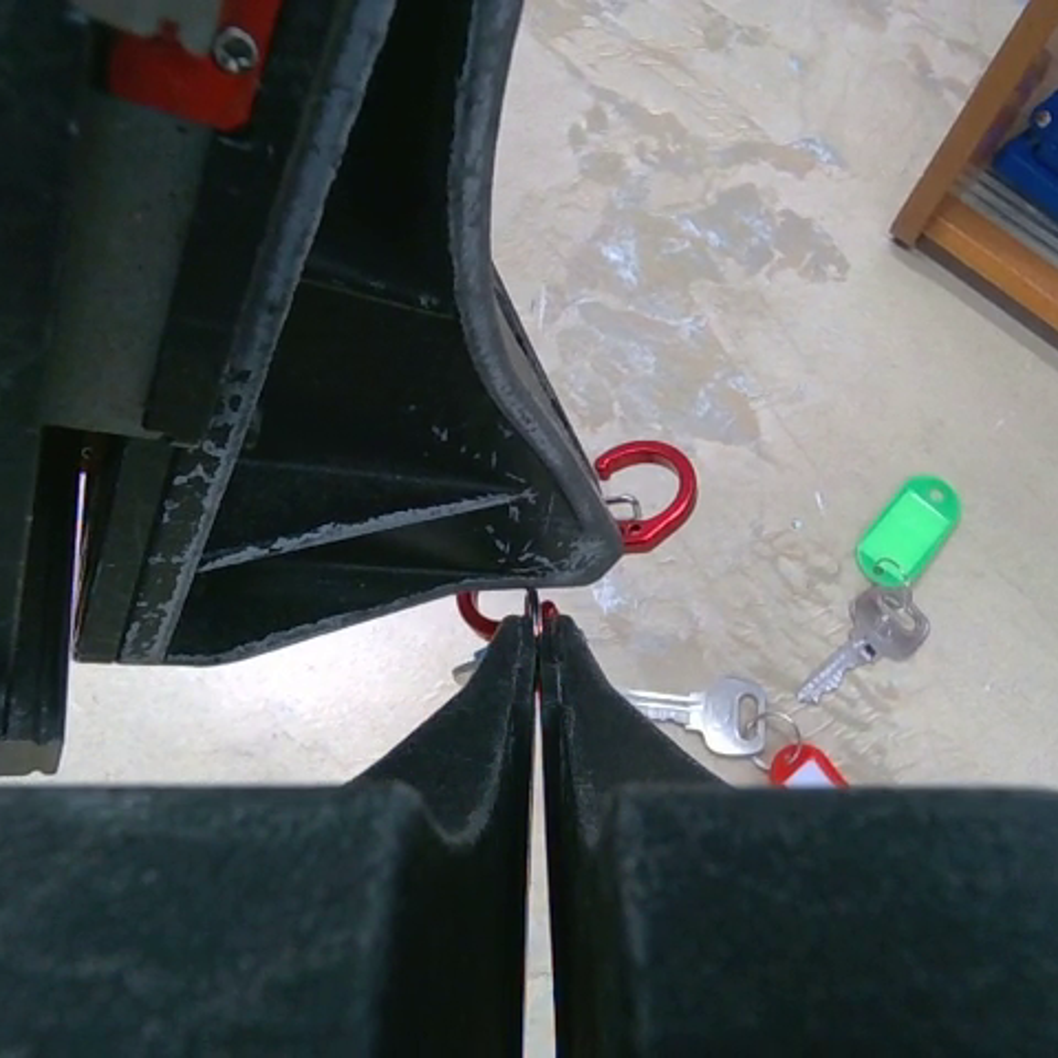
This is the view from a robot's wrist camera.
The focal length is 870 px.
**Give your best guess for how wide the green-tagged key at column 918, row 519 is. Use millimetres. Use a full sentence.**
The breadth of the green-tagged key at column 918, row 519 is about 23 mm.

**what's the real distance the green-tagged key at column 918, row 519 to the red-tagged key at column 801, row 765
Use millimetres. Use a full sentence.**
Measured point to point, the green-tagged key at column 918, row 519 and the red-tagged key at column 801, row 765 are 98 mm apart.

